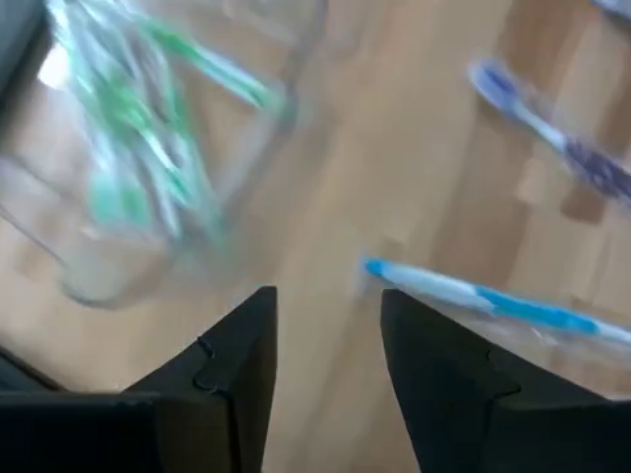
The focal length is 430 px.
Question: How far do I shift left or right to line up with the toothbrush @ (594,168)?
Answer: Right 6.0 in

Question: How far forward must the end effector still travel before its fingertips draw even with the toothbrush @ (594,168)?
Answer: 5.0 in

